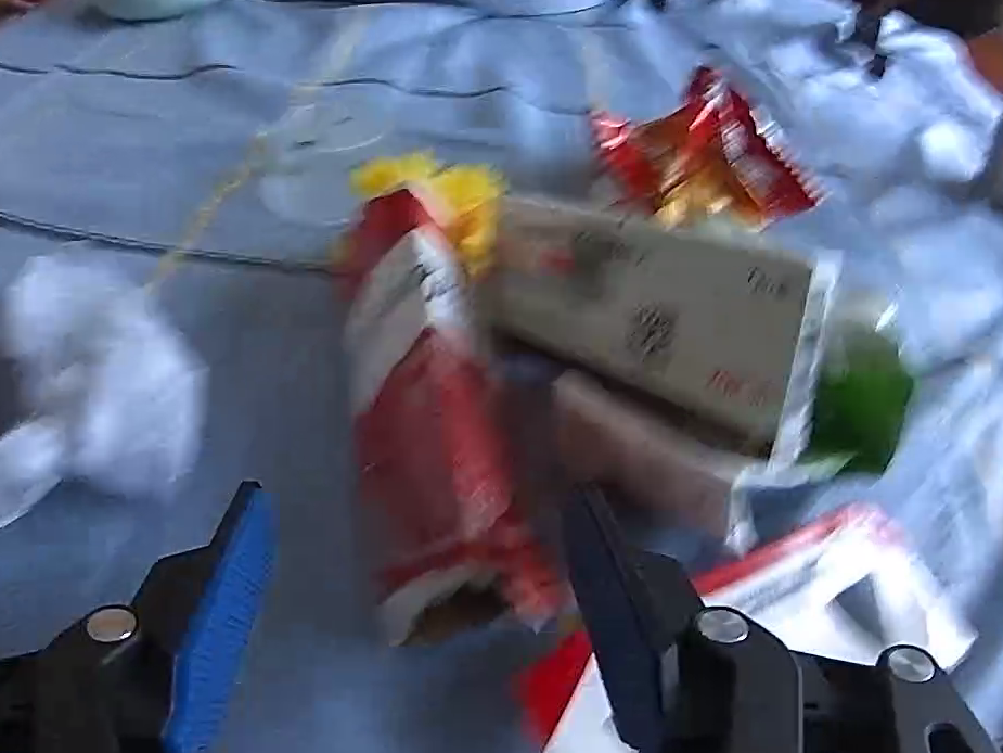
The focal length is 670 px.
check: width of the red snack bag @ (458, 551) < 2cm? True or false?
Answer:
False.
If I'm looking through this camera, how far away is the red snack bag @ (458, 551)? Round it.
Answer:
0.12m.
